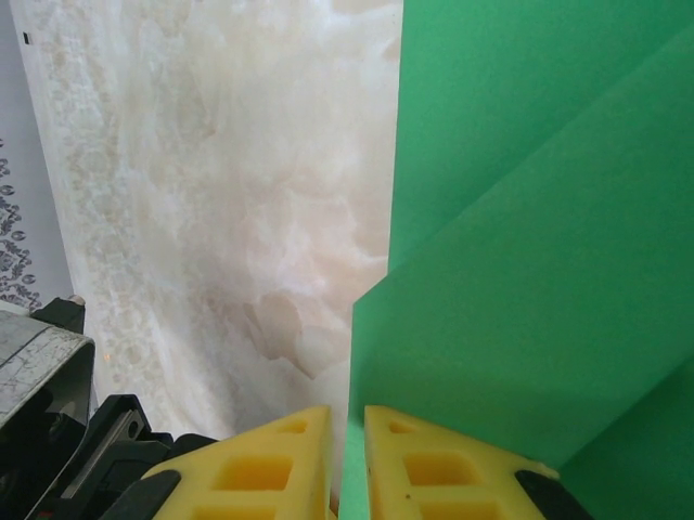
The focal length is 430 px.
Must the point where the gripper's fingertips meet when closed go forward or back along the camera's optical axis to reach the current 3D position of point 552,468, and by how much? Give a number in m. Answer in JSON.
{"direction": "back", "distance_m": 0.027}

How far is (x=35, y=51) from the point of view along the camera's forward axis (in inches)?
15.54

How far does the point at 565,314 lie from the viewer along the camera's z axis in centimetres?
6.1

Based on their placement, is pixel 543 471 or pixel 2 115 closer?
pixel 543 471

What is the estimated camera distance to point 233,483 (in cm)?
6.9

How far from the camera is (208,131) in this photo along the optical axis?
0.157 m

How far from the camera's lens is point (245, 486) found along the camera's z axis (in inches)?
2.80

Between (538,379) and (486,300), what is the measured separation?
0.014 m

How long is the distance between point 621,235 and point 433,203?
0.035 m

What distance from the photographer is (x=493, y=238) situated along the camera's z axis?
0.221 ft

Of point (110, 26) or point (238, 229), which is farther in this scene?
point (110, 26)

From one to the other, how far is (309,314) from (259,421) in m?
0.071

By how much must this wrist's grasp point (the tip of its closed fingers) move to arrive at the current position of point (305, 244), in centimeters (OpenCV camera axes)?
(-1.3, -4.1, 3.1)

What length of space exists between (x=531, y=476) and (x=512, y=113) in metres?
0.055

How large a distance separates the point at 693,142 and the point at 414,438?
5.8 cm

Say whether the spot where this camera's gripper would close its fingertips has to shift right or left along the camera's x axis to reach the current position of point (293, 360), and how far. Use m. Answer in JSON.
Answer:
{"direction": "left", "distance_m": 0.019}

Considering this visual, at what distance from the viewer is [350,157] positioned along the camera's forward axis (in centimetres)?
10.3

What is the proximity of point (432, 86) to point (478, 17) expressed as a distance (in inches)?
0.53

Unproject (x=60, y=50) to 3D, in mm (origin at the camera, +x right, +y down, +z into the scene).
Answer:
(-216, -161, 316)

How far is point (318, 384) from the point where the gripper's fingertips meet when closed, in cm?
4.3

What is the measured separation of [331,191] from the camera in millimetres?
111

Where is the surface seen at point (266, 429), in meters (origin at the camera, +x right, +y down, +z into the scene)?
(-0.015, 0.030, 0.078)

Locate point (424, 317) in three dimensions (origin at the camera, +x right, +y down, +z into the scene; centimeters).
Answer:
(1.4, 1.0, 7.8)

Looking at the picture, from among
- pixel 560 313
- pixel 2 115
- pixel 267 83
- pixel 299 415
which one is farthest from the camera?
pixel 2 115

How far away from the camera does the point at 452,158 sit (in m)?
0.077

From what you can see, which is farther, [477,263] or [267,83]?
[267,83]

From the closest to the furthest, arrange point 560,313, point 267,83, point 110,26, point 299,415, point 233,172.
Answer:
point 560,313 < point 299,415 < point 267,83 < point 233,172 < point 110,26
